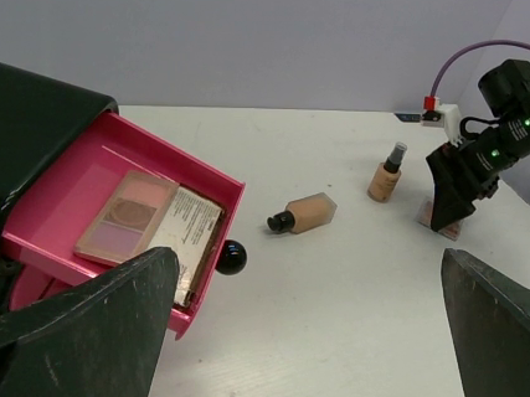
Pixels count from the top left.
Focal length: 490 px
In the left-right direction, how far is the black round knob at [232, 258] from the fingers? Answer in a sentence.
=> The side offset from the fingertips to the black round knob at [232, 258] works out to 0.073 m to the left.
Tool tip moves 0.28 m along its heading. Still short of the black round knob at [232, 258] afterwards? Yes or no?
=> no
